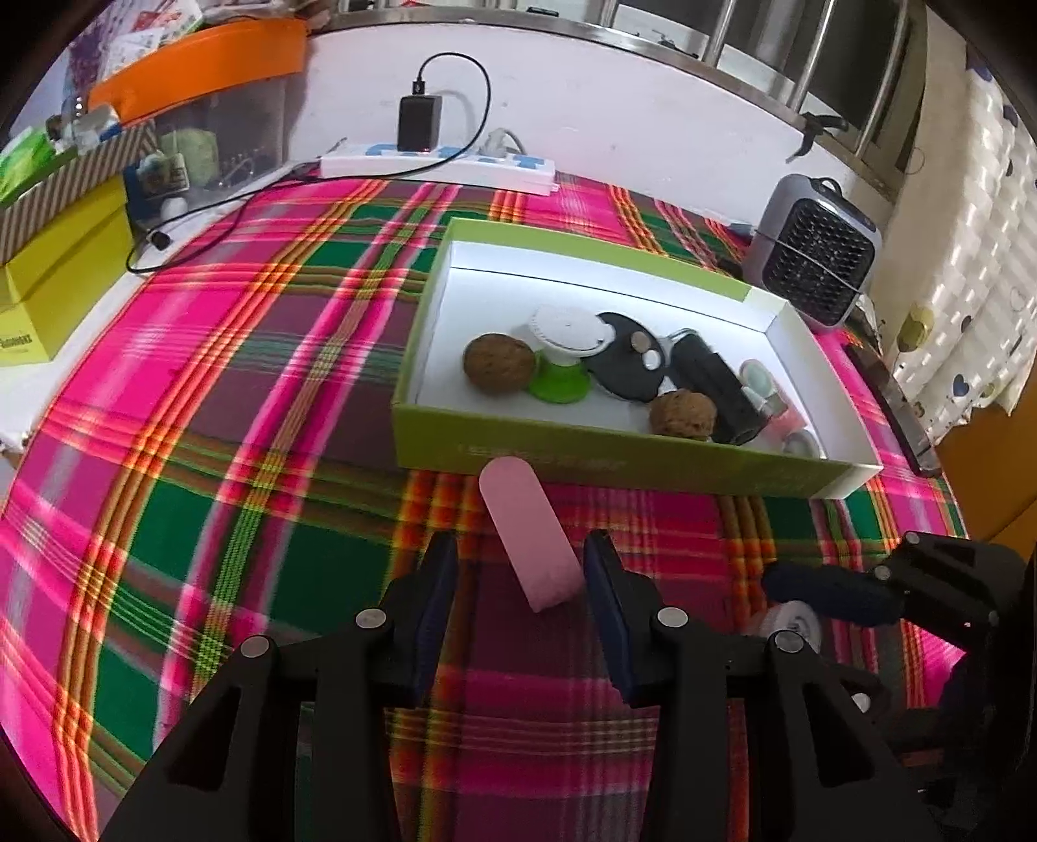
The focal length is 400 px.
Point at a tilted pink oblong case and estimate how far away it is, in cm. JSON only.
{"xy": [529, 535], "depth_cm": 11.8}
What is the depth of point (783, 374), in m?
0.233
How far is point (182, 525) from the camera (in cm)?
11.1
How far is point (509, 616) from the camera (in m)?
0.119
